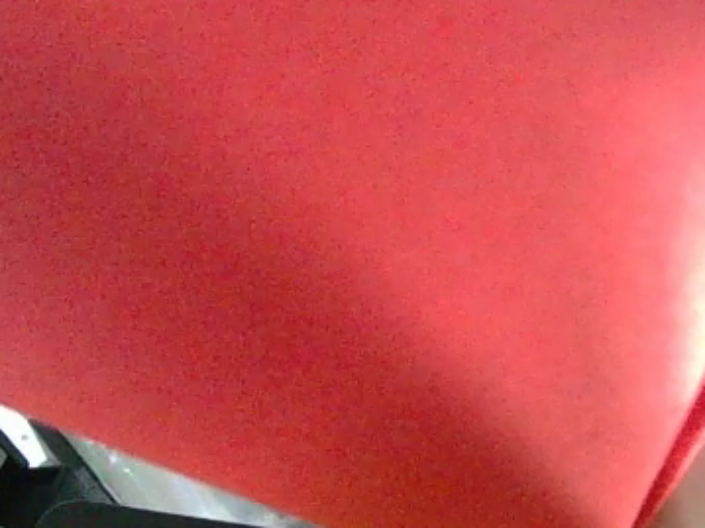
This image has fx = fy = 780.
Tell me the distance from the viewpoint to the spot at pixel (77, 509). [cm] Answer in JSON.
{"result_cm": 12.2}
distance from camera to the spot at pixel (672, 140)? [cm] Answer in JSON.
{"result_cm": 4.6}
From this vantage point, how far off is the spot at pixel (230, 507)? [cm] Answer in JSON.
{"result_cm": 19.1}
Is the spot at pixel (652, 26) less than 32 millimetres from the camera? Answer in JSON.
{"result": false}
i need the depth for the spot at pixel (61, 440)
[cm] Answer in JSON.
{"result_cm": 43.3}
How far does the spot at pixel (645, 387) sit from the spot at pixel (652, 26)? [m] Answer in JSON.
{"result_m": 0.026}
